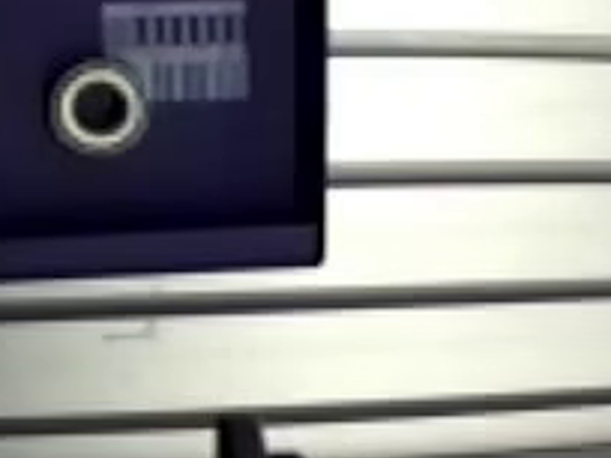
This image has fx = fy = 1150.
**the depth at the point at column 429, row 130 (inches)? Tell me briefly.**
Estimated at 17.1 in.

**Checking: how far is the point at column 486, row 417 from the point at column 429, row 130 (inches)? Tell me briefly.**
My estimate is 5.1 in.

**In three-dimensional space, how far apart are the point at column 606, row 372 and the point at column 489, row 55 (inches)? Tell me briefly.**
Estimated: 5.9 in.

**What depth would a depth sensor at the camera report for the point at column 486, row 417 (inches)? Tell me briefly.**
Roughly 19.0 in.

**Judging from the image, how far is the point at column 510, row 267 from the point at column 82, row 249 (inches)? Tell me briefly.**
Around 6.8 in, point to point.

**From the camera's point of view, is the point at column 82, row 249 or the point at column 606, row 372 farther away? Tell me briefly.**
The point at column 606, row 372, I'd say.

